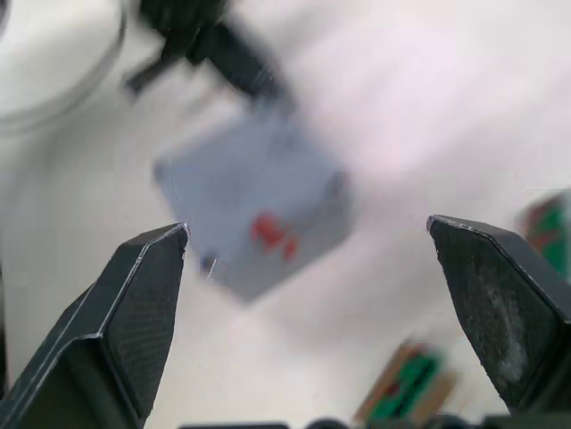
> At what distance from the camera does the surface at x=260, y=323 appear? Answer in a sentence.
The distance between the lens and the surface at x=260, y=323 is 177 millimetres.
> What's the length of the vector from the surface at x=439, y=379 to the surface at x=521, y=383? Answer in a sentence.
The straight-line distance between the surface at x=439, y=379 and the surface at x=521, y=383 is 100 millimetres.
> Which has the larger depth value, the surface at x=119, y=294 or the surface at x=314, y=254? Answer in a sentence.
Between the surface at x=119, y=294 and the surface at x=314, y=254, the more distant from the lens is the surface at x=314, y=254.
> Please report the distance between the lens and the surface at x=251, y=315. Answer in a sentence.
In camera coordinates, the surface at x=251, y=315 has a depth of 179 millimetres.
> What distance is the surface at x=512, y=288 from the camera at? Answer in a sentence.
The camera's distance to the surface at x=512, y=288 comes out to 67 millimetres.
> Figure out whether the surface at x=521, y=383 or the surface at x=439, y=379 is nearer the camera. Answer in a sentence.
Of the two, the surface at x=439, y=379 and the surface at x=521, y=383, the one nearest the camera is the surface at x=521, y=383.
